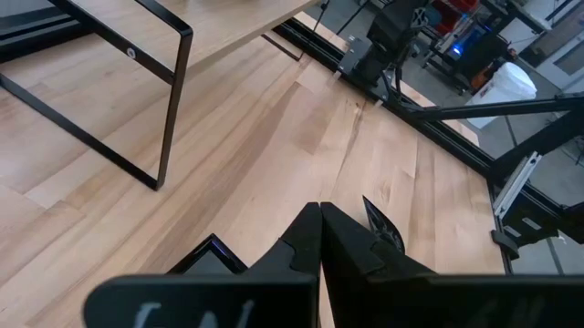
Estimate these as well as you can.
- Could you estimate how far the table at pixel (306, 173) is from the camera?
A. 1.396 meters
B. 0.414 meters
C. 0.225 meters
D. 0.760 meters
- B.
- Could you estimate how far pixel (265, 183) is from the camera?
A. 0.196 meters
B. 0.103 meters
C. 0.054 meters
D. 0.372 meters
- D.
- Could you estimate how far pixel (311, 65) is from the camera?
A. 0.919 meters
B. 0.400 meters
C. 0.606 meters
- C.
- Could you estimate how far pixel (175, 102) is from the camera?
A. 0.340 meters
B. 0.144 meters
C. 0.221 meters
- C.
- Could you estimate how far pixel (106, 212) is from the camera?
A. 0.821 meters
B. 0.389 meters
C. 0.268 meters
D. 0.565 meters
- C.
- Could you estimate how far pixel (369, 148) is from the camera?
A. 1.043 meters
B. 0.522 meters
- B.
